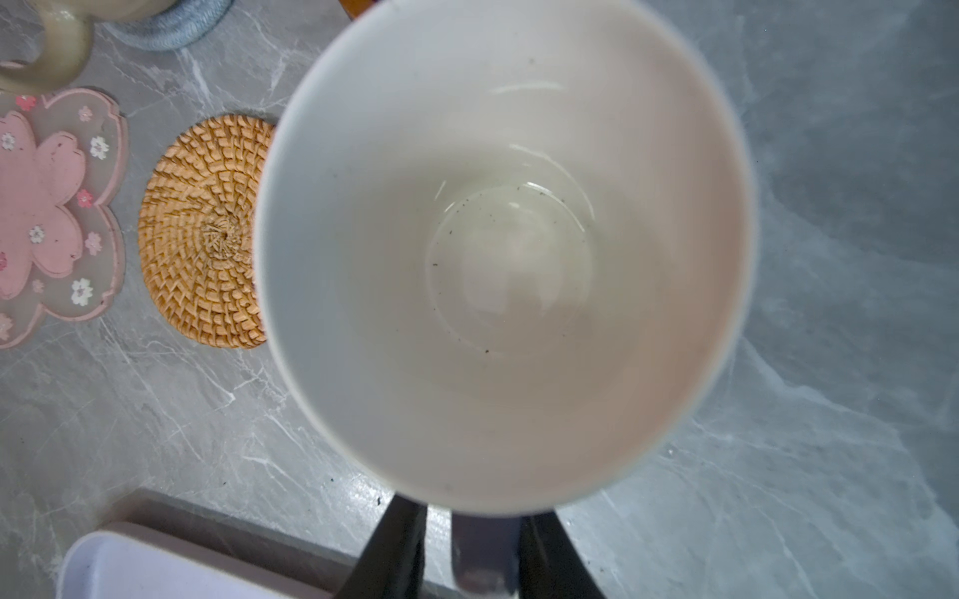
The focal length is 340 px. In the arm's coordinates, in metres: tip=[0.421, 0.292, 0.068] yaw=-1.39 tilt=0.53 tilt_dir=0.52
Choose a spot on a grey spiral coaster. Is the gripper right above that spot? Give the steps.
Grey spiral coaster: pixel (171, 26)
Where the gripper would land: (471, 484)
Gap right in the image ≈ -0.165 m
Gap up in the image ≈ 0.180 m
Image right, in the arm's axes = (cos(yaw), sin(yaw)) = (cos(-1.39), sin(-1.39)) = (0.180, -0.984)
Image up, in the arm's axes = (-sin(yaw), cos(yaw)) = (0.984, 0.180)
Move = gap right * image right + gap up * image up = -0.165 * (0.180, -0.984) + 0.180 * (0.984, 0.180) = (0.147, 0.195) m
Goal = tip + move = (0.421, 0.292) + (0.147, 0.195) = (0.568, 0.487) m
Length of the move = sqrt(0.147^2 + 0.195^2) = 0.244 m
Lined up (within 0.02 m)? 0.244 >= 0.02, so no
